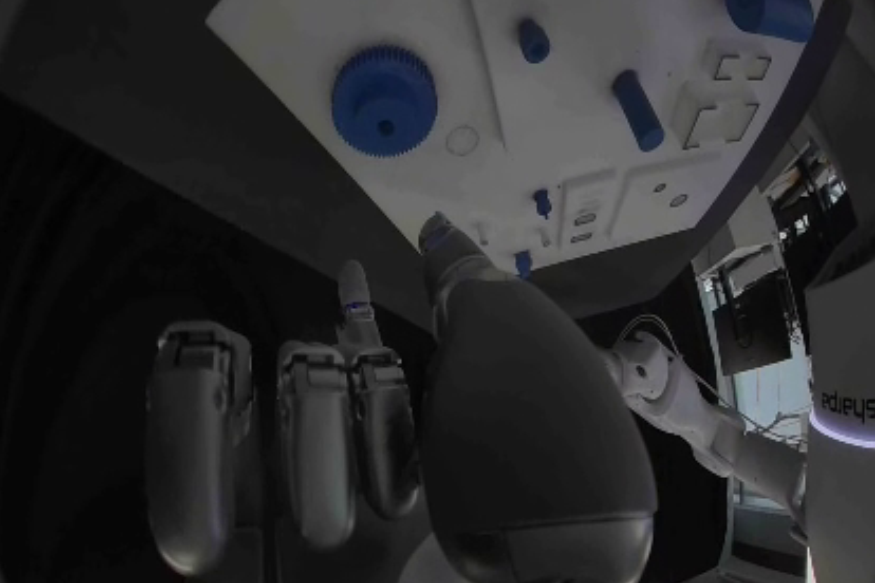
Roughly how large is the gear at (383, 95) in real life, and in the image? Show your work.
True span ≈ 5.5 cm
Edge pixels: (383, 45), (383, 157)
Span in pixels = 157 - 45 = 112 px
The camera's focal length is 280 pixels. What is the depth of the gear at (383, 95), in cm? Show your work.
Depth = focal length · true span / span in pixels = 280 · 5.5 / 112 = 13.8 cm
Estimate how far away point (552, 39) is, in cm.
10.7
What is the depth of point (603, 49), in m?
0.107
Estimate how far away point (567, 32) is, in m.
0.103
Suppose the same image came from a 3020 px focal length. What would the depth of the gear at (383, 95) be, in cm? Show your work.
Depth = focal length · true span / span in pixels = 3020 · 5.5 / 112 = 148.3 cm
